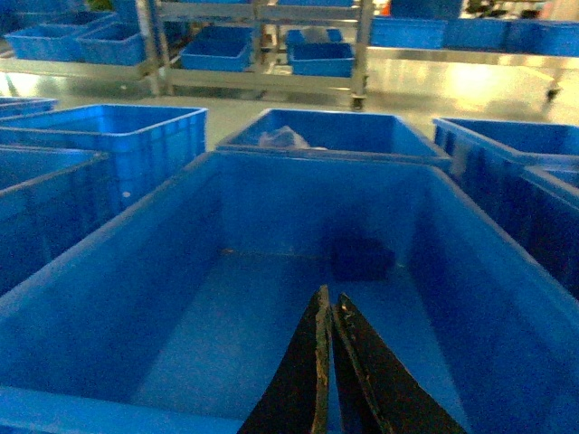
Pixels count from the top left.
If I drew a straight line from the spot at (239, 338) to the large blue bin at (118, 245), how long would it be?
about 7.0 inches
So how far away from us is the large blue bin at (118, 245) in this picture?
about 11.2 inches
Quick check: how far is the spot at (506, 289) from the spot at (512, 279)?
about 0.4 inches
What's the depth of the spot at (512, 279) in this frame?
about 10.5 inches
Between the spot at (195, 209) and the spot at (449, 372), which is at greater depth?
the spot at (195, 209)
The spot at (239, 338) and the spot at (506, 289): which is further from the camera?
the spot at (239, 338)
